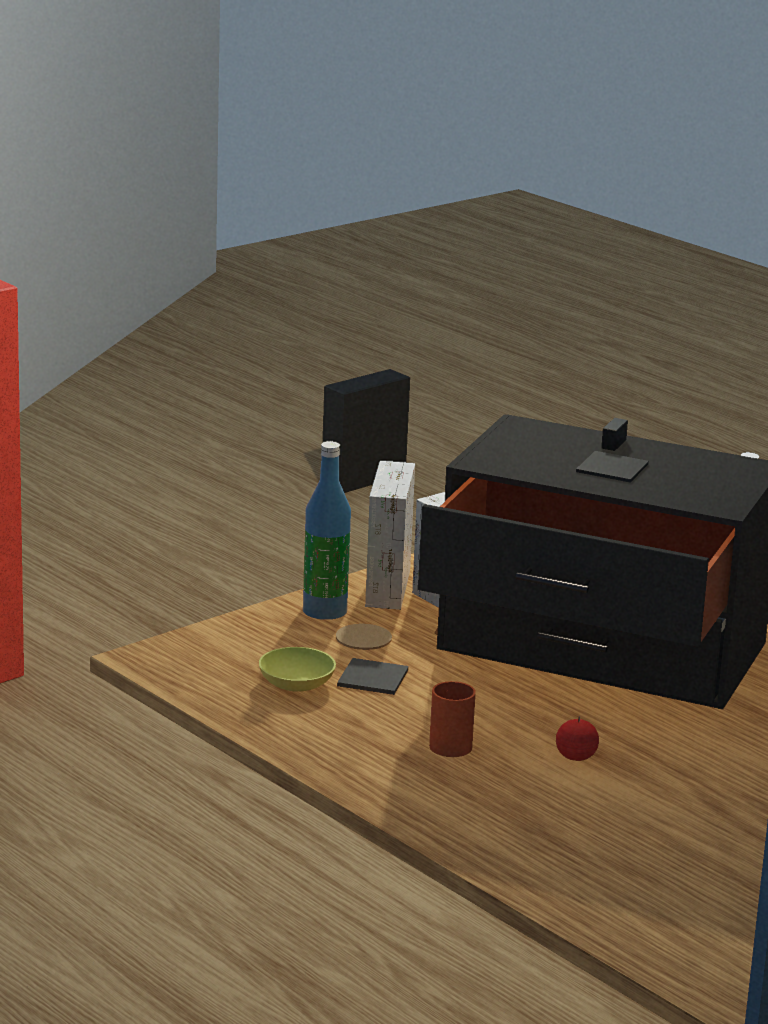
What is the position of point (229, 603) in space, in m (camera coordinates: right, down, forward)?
(-0.404, 0.239, 6.482)

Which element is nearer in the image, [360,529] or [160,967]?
[160,967]

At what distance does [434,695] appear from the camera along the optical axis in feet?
12.214

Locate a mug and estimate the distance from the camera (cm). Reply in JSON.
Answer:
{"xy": [452, 719], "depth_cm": 371.8}

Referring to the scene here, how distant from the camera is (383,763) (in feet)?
12.189

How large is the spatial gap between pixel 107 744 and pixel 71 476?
66.09 inches

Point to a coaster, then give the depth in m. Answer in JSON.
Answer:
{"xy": [363, 636], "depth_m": 4.114}

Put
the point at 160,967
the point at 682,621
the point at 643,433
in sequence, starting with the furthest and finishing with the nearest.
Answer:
1. the point at 643,433
2. the point at 160,967
3. the point at 682,621

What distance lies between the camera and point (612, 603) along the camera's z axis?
3.771 metres

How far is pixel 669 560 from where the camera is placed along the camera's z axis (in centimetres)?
371.0

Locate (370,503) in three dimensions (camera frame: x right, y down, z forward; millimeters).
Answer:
(-23, -14, 4158)

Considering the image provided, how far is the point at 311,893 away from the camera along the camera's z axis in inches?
203.27

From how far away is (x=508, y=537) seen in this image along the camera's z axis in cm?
380.1

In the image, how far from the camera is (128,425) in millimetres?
7670

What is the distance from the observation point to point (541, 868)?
3449mm

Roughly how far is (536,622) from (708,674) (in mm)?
289

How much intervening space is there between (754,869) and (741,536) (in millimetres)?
578

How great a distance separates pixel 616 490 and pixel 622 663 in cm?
28.0

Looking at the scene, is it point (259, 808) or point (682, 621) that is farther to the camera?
point (259, 808)
